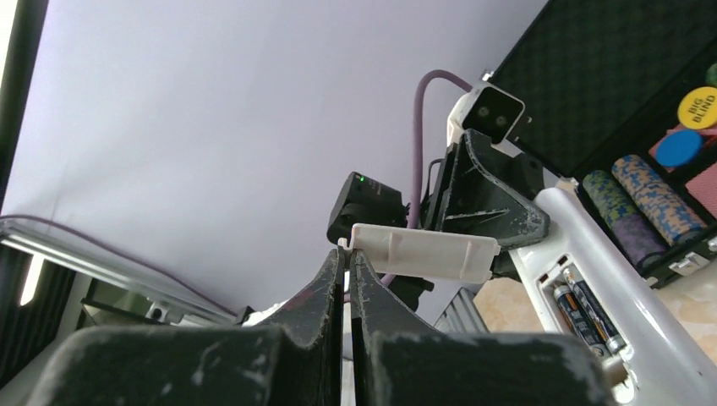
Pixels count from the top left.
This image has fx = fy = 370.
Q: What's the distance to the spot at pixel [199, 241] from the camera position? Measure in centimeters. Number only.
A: 75.9
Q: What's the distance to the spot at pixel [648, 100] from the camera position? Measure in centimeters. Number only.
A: 51.1
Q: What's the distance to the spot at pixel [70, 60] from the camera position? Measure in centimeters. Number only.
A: 62.6
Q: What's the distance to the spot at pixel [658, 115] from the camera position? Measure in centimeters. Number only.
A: 49.7
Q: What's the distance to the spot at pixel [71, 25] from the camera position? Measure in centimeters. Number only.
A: 60.6
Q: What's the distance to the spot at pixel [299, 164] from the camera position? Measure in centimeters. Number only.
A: 70.3
